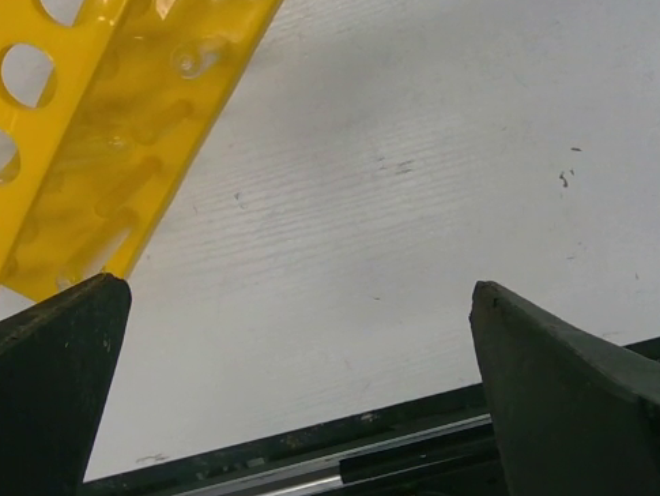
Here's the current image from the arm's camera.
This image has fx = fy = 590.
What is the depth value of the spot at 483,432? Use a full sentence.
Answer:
The photo places the spot at 483,432 at a depth of 36.9 centimeters.
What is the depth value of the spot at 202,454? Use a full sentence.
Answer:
The photo places the spot at 202,454 at a depth of 36.7 centimeters.
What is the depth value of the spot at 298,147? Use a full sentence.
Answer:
The photo places the spot at 298,147 at a depth of 29.5 centimeters.
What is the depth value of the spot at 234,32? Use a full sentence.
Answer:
The photo places the spot at 234,32 at a depth of 26.5 centimeters.
